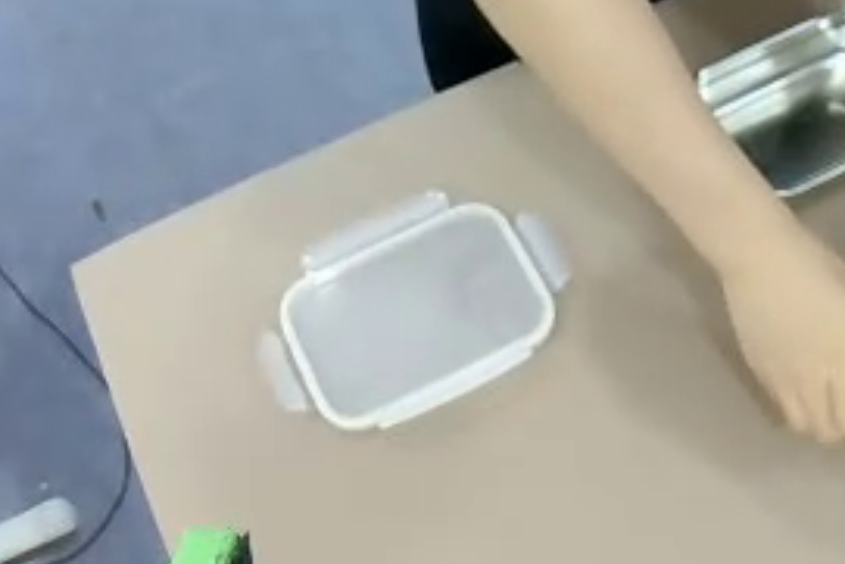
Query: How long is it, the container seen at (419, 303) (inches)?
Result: 9.2
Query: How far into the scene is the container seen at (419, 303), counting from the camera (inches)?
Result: 32.5
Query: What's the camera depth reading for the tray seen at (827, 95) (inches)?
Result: 36.3
